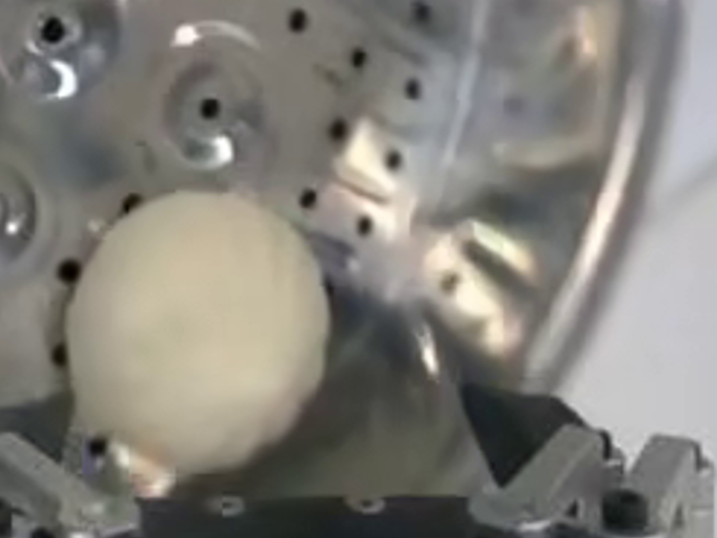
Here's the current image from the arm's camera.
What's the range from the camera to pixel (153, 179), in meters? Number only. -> 0.265
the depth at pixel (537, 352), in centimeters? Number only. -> 27.6
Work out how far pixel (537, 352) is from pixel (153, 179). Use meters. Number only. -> 0.116
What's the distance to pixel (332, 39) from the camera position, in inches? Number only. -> 11.3
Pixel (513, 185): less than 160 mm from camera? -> no
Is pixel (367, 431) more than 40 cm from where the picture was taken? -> no
